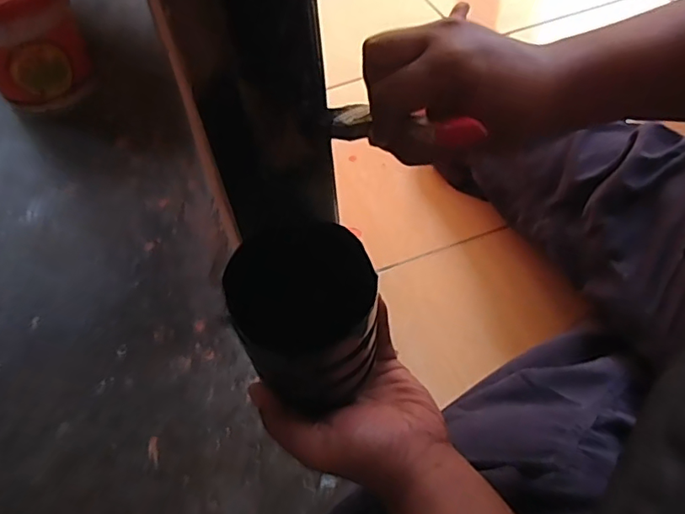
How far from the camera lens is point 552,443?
1.374ft

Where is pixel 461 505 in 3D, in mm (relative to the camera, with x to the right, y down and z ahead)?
(69, 145, 316)

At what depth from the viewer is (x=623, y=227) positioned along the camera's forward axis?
54.6 centimetres

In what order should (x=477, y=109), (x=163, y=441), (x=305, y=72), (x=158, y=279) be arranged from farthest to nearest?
(x=158, y=279)
(x=163, y=441)
(x=305, y=72)
(x=477, y=109)

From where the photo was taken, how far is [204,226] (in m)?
0.717

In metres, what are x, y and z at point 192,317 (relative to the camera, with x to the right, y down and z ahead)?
(-0.179, 0.072, 0.620)

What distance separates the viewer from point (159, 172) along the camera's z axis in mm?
784

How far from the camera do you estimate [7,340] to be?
607 millimetres

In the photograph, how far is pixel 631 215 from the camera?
0.547m

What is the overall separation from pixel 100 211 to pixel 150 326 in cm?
23.4

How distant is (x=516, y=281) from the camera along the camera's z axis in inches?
26.04

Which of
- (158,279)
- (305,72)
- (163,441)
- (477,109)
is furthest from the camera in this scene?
(158,279)

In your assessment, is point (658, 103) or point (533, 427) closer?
point (658, 103)

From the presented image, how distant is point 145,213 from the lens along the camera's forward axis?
739 millimetres

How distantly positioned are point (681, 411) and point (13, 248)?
753 millimetres

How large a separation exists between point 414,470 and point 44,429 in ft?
1.441

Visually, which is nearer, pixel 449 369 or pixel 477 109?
pixel 477 109

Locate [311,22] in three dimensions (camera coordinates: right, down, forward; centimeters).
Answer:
(-2.4, -17.7, 39.3)

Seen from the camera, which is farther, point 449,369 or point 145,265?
point 145,265

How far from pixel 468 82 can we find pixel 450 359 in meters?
0.371

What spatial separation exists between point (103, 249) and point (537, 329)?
57.0 centimetres

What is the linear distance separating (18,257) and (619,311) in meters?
0.716

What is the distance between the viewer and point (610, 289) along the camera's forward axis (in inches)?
20.79
